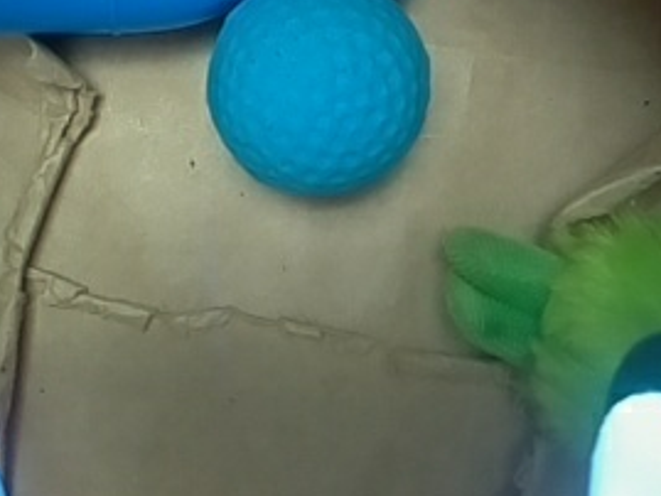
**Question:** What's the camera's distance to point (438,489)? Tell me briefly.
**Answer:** The distance from the camera to point (438,489) is 7.0 inches.

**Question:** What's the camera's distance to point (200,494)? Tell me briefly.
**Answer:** The distance from the camera to point (200,494) is 6.8 inches.

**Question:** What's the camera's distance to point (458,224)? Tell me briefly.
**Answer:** The distance from the camera to point (458,224) is 6.7 inches.

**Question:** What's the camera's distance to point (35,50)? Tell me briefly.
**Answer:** The distance from the camera to point (35,50) is 5.8 inches.

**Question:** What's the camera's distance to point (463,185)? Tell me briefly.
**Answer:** The distance from the camera to point (463,185) is 6.7 inches.

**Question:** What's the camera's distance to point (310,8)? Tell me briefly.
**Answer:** The distance from the camera to point (310,8) is 5.2 inches.

